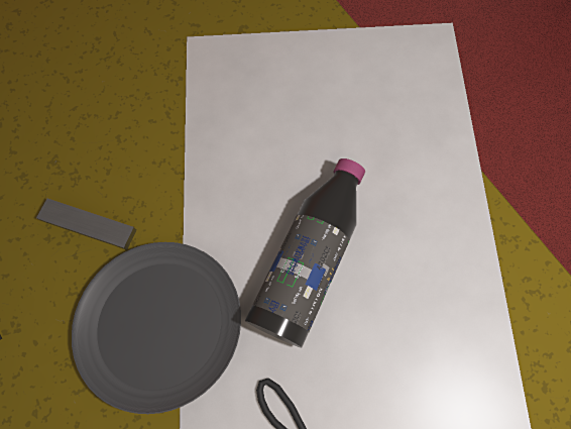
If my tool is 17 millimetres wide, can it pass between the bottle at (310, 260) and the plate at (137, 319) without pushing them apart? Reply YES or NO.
NO.
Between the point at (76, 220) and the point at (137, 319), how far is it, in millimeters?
Around 120 millimetres.
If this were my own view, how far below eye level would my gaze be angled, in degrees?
Around 72 degrees.
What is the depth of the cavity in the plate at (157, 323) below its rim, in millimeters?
Around 9 millimetres.
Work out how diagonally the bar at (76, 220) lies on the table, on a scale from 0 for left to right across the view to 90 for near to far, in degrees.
Around 20 degrees.
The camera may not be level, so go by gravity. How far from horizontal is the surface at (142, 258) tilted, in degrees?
Around 21 degrees.
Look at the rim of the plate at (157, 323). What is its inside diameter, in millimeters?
Around 155 millimetres.
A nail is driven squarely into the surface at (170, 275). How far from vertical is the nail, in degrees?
Around 0 degrees.
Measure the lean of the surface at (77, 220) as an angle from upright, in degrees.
Around 90 degrees.
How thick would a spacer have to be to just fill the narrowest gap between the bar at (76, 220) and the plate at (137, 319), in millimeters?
Around 6 millimetres.
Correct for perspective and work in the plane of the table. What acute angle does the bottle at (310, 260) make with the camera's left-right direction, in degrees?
Around 64 degrees.
